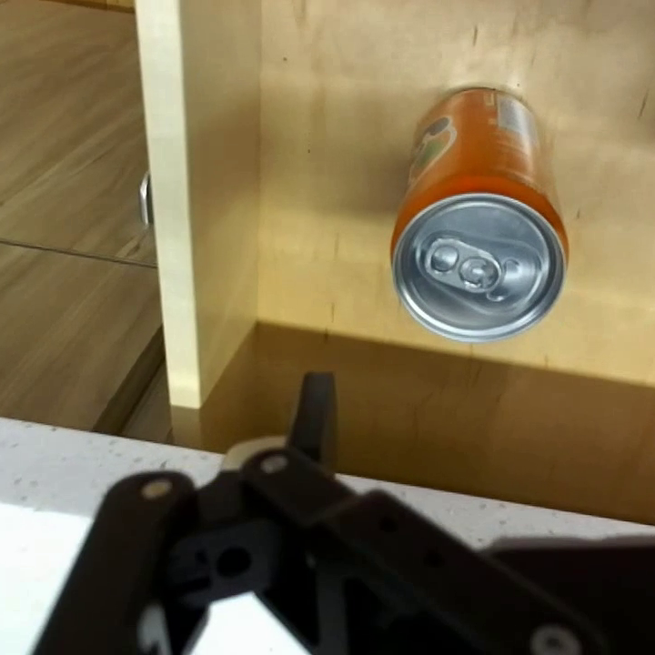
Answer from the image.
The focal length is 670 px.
1. If a crop mistakenly cut the orange can at (478, 237) out of the photo, which half was removed, right or left?
Right
2. Where, right or left, would the orange can at (478, 237) be in a top-bottom flipped copy of the picture?
Right
